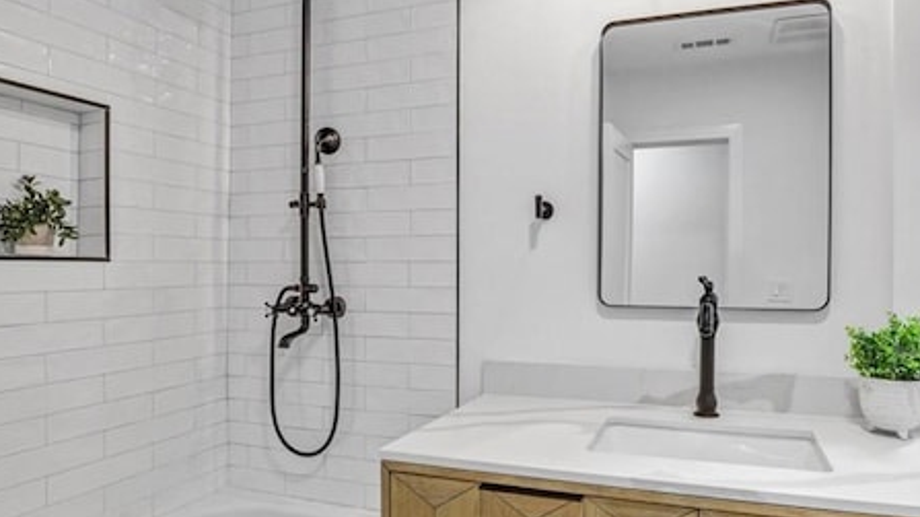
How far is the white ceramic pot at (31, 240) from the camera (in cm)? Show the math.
Edges: (13, 245), (56, 245)
True size ~ 11.8 cm
Size in the image = 56 - 13 = 43 px
Focal length ~ 650 px
Depth = focal length * true size / size in the image = 650 * 11.8 / 43 = 178.4 cm
